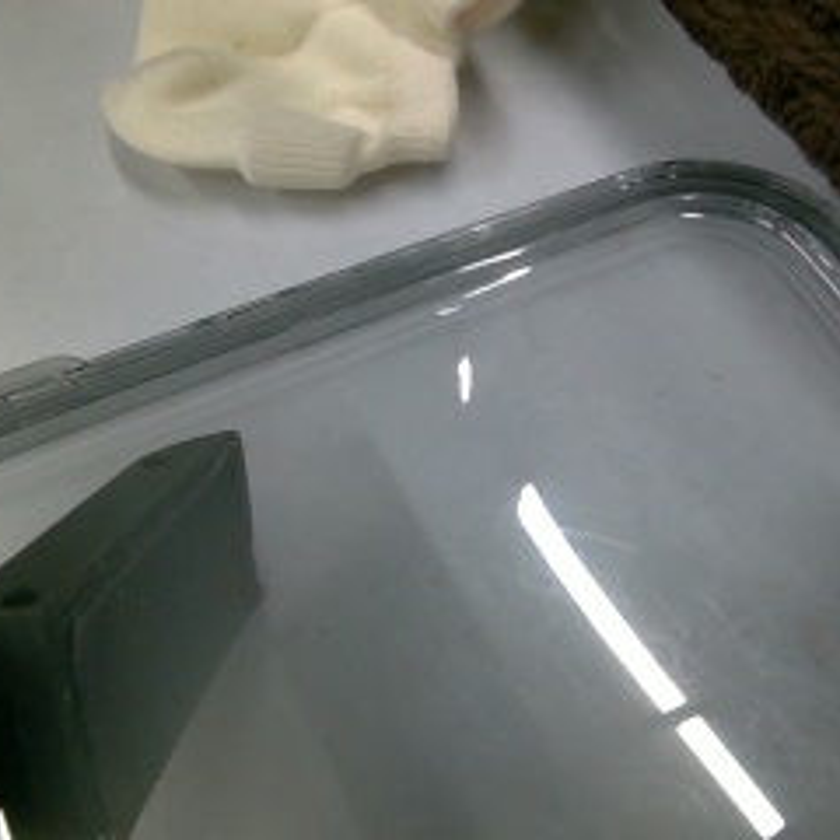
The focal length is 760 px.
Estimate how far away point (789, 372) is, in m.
0.121
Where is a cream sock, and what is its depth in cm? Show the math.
Pixel: (292, 92)
Edge pixels: (106, 94), (456, 94)
Span in pixels = 456 - 106 = 350 px
Actual span ~ 6.7 cm
Distance = focal length * actual span / span in pixels = 760 * 6.7 / 350 = 14.5 cm
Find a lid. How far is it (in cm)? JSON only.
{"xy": [596, 418], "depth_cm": 11.8}
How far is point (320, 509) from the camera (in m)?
0.111
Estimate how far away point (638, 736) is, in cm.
9.6
